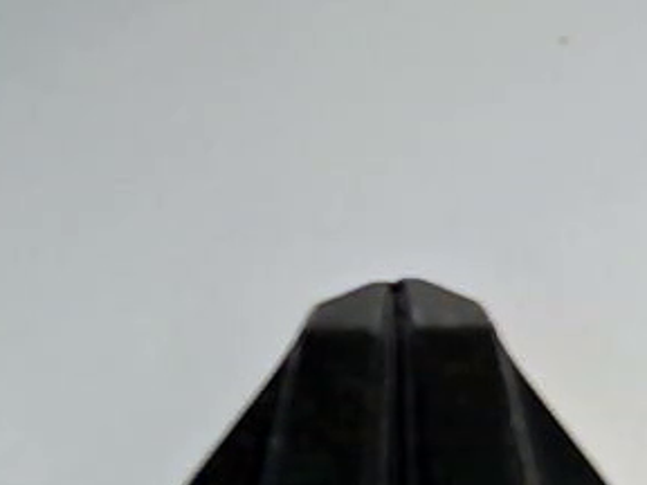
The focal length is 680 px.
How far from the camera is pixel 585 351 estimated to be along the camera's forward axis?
3.83 inches

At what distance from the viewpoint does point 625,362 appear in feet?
0.310

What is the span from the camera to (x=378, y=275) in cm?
11.7

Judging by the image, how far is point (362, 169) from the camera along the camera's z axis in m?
0.137

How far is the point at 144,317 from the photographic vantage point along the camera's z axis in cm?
12.6

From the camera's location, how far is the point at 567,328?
0.330ft

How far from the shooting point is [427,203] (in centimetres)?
12.6

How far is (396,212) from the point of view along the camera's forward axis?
126 millimetres

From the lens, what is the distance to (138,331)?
124 mm
